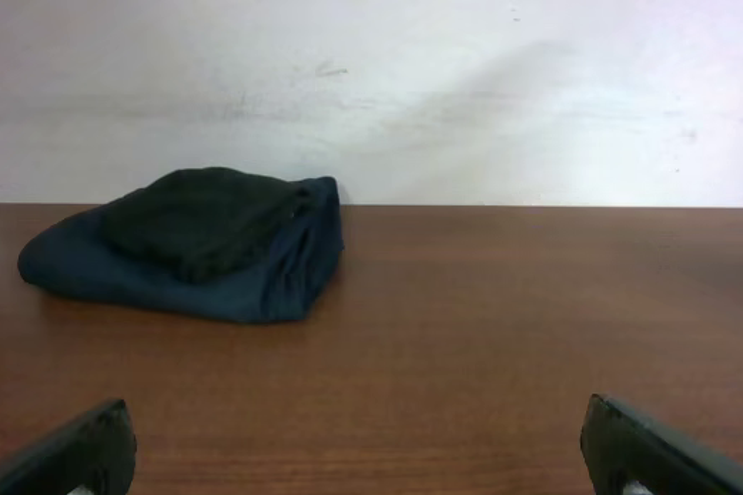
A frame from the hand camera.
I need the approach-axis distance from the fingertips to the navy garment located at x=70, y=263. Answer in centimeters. Approximately 29.4 cm.
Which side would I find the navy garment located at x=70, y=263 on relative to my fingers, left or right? Left.
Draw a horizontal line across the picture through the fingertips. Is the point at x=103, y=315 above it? Yes.
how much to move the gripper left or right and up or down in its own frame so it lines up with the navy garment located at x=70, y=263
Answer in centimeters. Left 25.9 cm, then down 11.3 cm.
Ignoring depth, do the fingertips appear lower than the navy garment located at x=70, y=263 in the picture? Yes.
